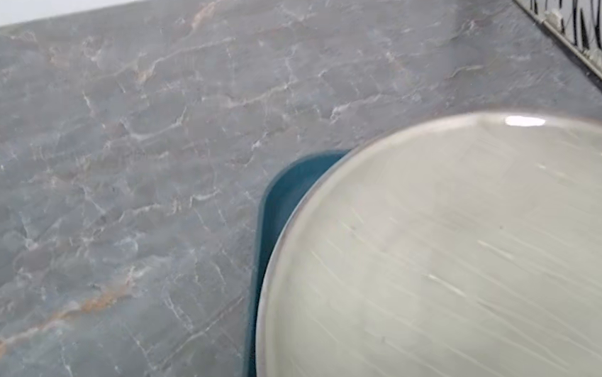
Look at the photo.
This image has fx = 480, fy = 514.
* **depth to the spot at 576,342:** 6.6 inches
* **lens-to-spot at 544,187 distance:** 8.2 inches
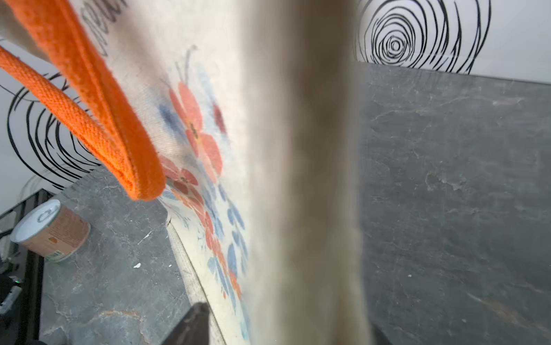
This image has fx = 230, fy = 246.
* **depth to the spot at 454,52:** 16.9 inches
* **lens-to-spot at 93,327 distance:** 11.1 inches
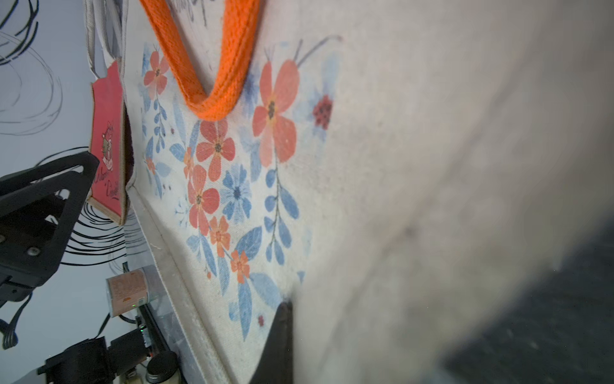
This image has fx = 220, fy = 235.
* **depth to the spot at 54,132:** 20.9 inches
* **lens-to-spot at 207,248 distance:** 6.3 inches
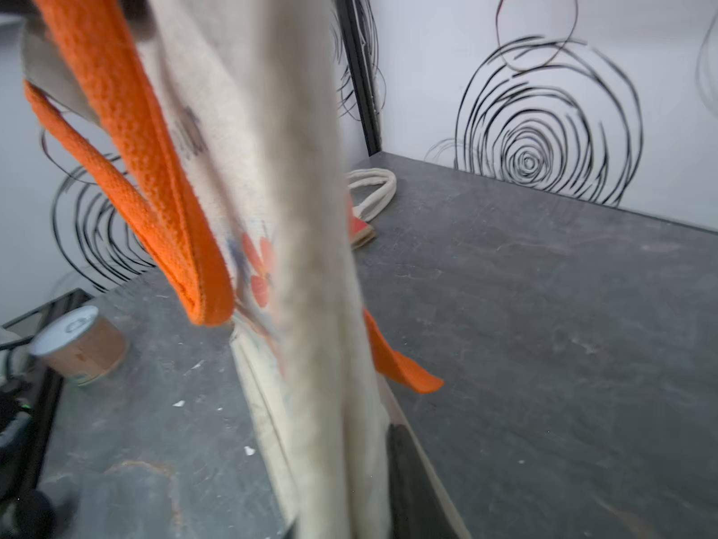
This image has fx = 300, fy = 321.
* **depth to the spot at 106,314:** 20.6 inches
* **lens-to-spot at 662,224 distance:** 13.8 inches
